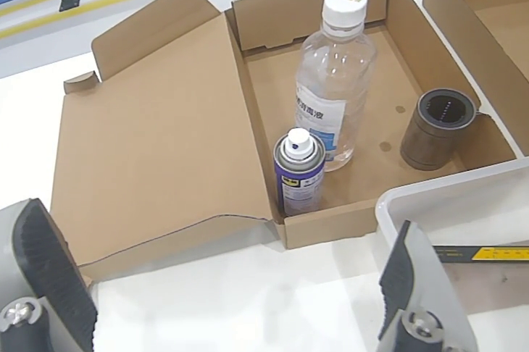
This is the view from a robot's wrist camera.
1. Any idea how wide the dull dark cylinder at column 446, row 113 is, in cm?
4.9
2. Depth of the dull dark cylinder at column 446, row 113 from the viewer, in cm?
33.3
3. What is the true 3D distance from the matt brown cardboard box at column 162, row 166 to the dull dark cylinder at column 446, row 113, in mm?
293
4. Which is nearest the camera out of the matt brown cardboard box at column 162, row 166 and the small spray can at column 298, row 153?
small spray can
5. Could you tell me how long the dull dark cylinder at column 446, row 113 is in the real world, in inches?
3.2
